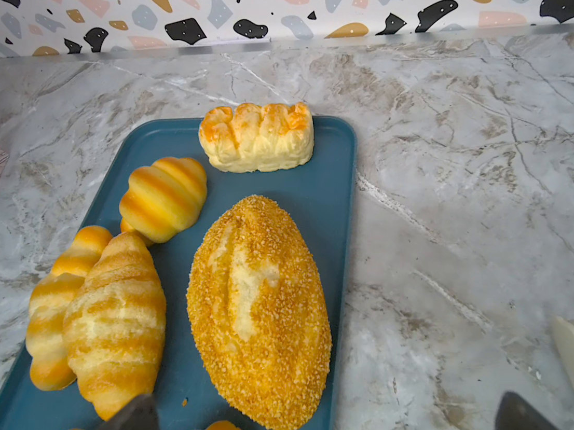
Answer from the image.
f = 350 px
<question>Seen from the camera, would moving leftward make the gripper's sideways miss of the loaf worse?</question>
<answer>No.</answer>
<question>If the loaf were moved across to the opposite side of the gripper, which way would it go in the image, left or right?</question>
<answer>Right.</answer>
